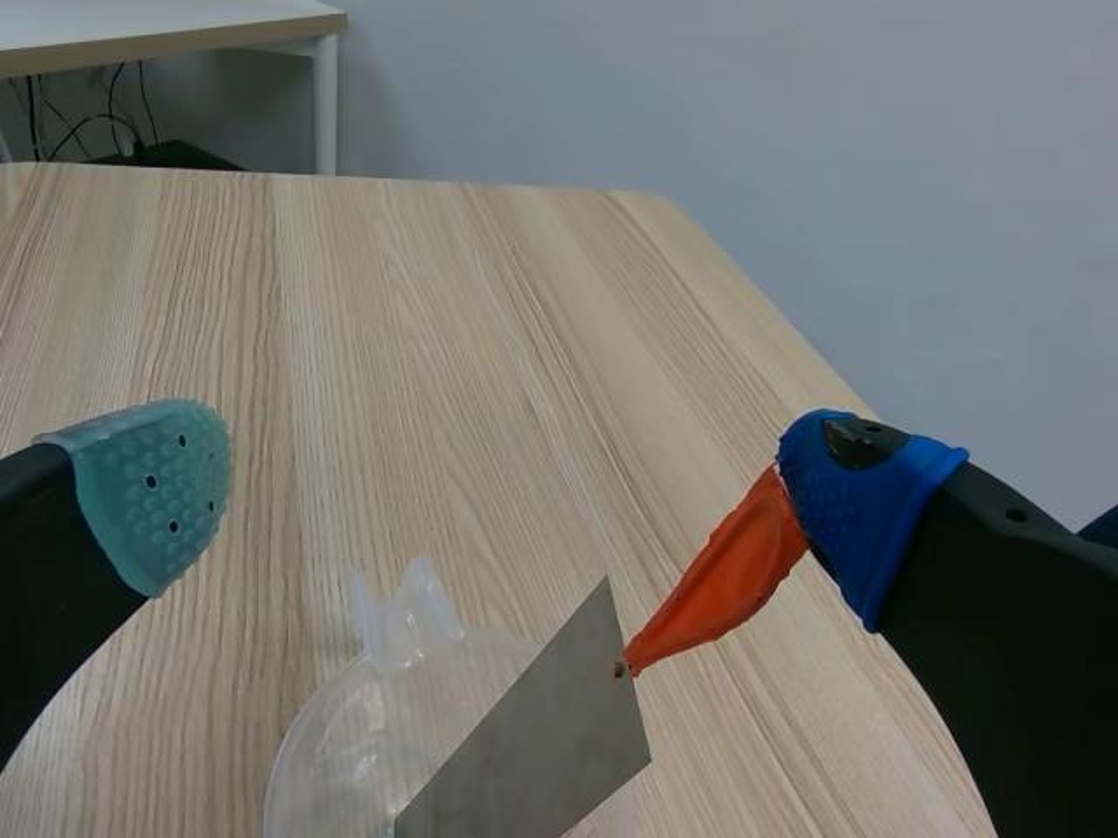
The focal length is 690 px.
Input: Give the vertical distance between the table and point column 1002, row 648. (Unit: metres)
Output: 0.218 metres
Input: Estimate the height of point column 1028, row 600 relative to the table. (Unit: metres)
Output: 0.225 metres
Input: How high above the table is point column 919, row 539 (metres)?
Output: 0.216 metres
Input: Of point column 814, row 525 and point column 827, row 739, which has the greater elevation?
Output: point column 814, row 525
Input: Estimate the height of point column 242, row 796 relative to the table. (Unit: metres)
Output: 0.000 metres
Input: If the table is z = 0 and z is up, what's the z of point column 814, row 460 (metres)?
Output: 0.210 metres
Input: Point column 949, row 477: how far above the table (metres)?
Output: 0.225 metres
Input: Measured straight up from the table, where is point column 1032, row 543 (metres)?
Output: 0.230 metres
